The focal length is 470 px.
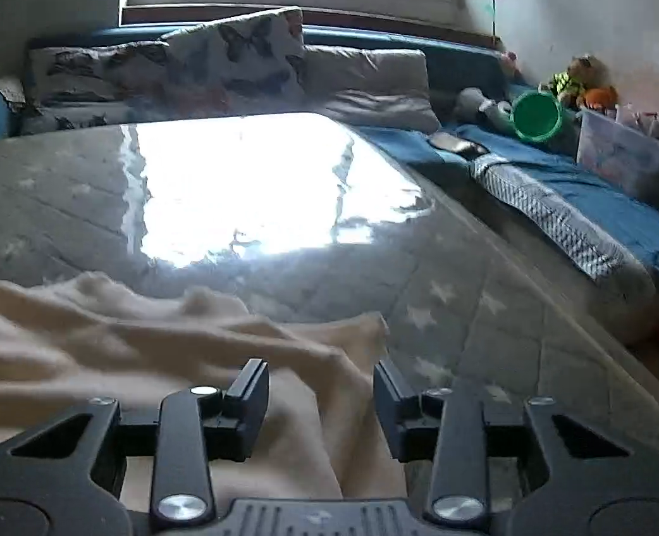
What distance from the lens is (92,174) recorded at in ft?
1.42

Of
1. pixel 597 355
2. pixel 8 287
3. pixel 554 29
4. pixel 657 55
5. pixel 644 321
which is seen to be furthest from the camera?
pixel 554 29

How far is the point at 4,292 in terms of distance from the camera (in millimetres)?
226

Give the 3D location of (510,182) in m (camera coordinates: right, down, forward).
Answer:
(0.598, -0.280, 1.449)

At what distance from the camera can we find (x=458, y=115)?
2.04 meters

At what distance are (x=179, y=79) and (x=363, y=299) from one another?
1.66 metres

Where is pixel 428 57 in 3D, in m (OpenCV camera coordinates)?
(0.474, -1.001, 2.042)

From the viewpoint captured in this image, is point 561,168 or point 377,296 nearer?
point 377,296

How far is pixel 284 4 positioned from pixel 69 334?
2617mm

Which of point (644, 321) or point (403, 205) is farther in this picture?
point (644, 321)

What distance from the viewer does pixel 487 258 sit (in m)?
0.37

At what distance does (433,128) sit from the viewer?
73.78 inches

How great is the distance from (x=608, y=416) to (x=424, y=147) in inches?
59.42

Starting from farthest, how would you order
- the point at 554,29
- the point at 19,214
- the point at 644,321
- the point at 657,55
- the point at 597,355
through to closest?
the point at 554,29, the point at 657,55, the point at 644,321, the point at 19,214, the point at 597,355

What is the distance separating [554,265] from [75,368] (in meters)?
1.33

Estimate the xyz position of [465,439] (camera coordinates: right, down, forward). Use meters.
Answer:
(0.025, 0.031, 0.080)

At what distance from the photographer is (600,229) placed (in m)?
1.18

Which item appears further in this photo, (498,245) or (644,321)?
(644,321)

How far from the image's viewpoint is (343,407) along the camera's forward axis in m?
0.20

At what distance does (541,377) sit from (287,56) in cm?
180.4

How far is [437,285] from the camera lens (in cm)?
32.8

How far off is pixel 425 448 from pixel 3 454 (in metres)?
0.09

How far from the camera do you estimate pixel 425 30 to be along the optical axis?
7.681ft
